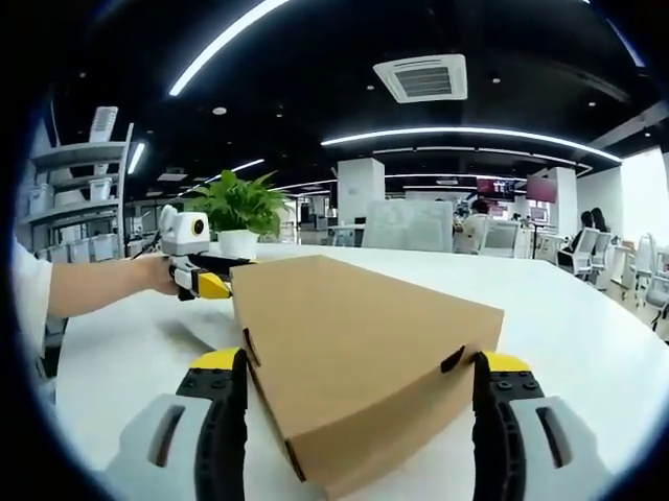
Out of the spot at pixel (480, 265) and the spot at pixel (394, 113), closest to the camera is the spot at pixel (480, 265).
The camera depth at the spot at pixel (497, 209) is 2.76 meters.
The spot at pixel (466, 422) and the spot at pixel (208, 136) differ in depth, and the closer of them is the spot at pixel (466, 422).
Relative to the camera, the spot at pixel (497, 106) sits at a depth of 2.13 meters.
The z-distance from the camera to the spot at pixel (383, 73) is 1.73 meters.
